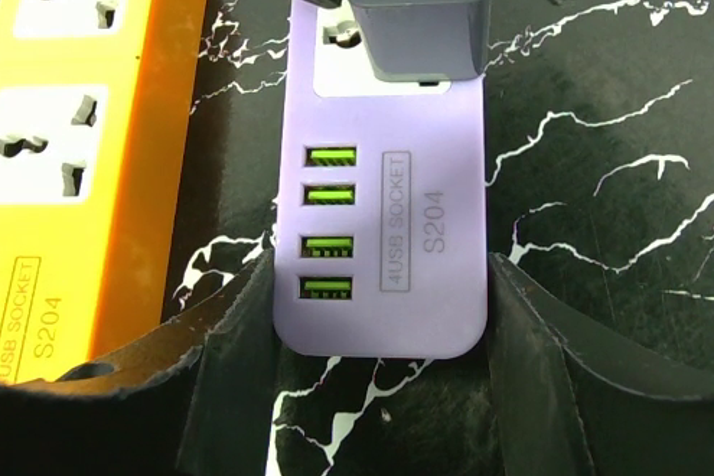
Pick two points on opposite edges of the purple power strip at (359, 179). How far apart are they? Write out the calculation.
Physical size ~ 4.8 cm
Edges: (280, 177), (483, 183)
Apparent size = sqrt((483 - 280)**2 + (183 - 177)**2) = 203 px
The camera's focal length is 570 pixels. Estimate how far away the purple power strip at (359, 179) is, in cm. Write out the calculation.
Depth = focal length * physical size / apparent size = 570 * 4.8 / 203 = 13.5 cm
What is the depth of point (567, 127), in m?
0.165
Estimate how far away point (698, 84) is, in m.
0.164
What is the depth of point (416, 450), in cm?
14.4
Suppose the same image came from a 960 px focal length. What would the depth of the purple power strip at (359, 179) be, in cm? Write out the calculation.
Depth = focal length * physical size / apparent size = 960 * 4.8 / 203 = 22.7 cm
